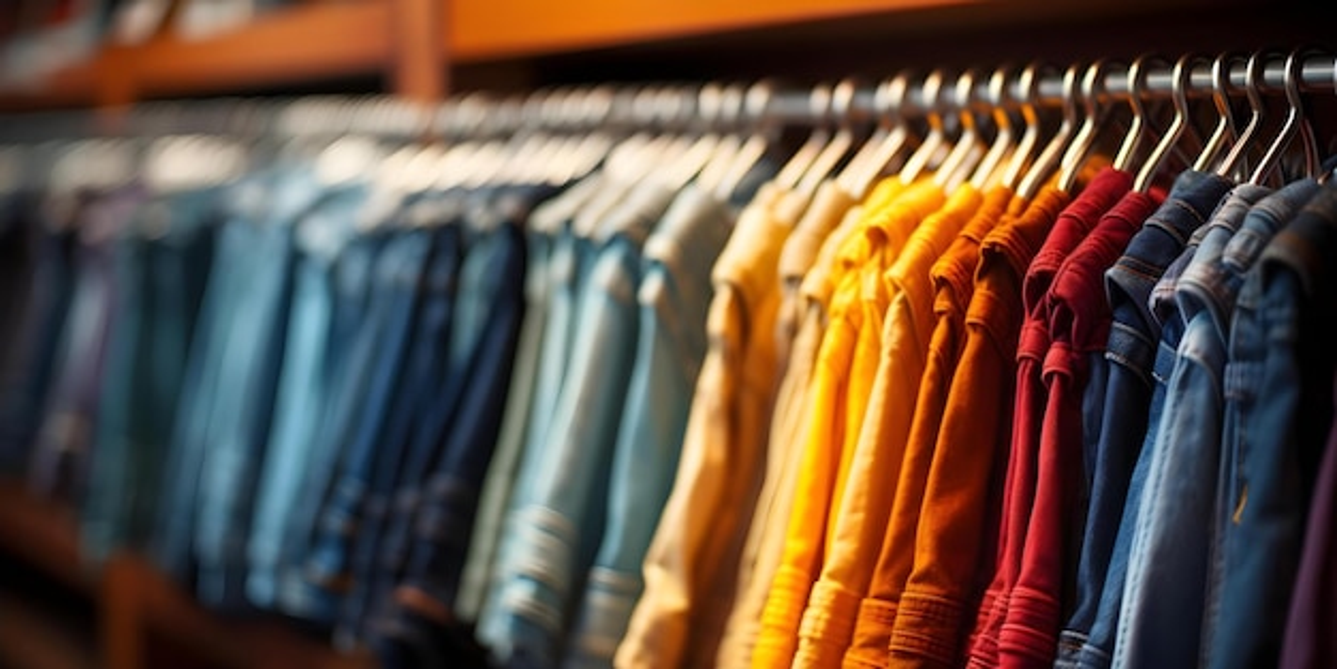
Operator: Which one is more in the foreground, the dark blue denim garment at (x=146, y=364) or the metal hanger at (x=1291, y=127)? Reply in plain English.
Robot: The metal hanger, by the look of it.
